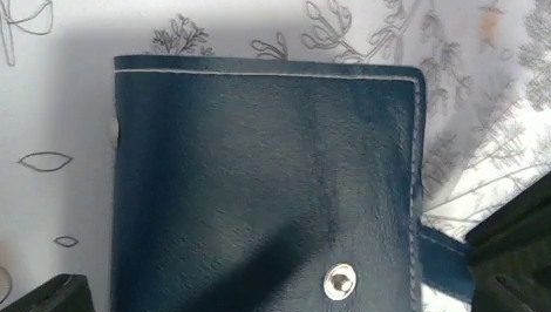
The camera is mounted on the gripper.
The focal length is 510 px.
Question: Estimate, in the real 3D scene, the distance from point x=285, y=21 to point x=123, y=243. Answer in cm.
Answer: I get 7.5 centimeters.

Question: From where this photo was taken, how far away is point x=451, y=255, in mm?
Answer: The depth is 146 millimeters.

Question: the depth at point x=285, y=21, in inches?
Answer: The depth is 5.6 inches.

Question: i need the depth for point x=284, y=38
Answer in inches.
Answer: It's about 5.6 inches away.

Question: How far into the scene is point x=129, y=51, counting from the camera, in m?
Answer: Point x=129, y=51 sits about 0.116 meters away.

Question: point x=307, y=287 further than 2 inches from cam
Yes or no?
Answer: yes

